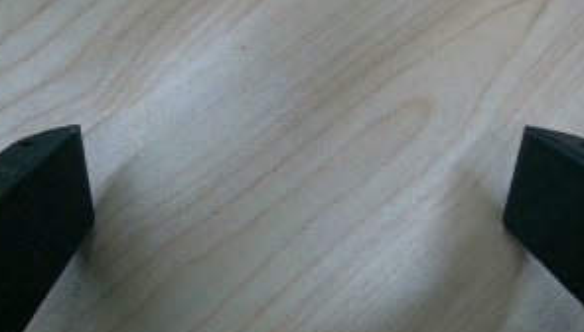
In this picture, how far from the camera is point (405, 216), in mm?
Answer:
99 millimeters
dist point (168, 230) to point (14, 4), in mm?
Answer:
74 millimeters
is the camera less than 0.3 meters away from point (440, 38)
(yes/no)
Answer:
yes
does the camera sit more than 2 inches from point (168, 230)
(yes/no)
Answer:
yes
